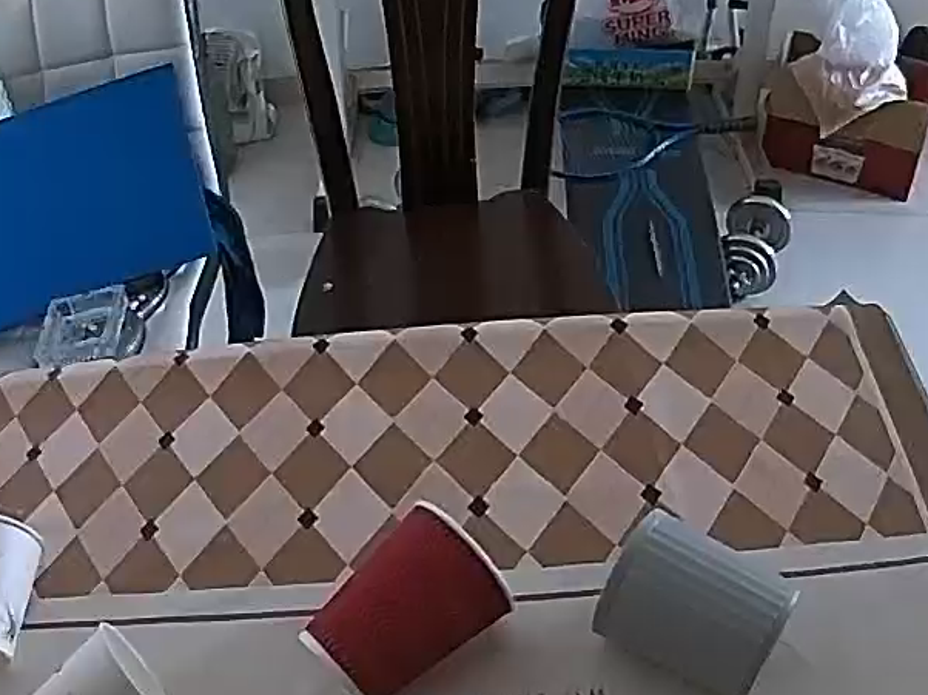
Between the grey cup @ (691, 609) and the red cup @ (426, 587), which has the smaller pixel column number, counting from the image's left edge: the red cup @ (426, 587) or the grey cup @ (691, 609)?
the red cup
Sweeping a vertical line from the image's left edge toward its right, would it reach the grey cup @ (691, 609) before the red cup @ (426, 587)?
no
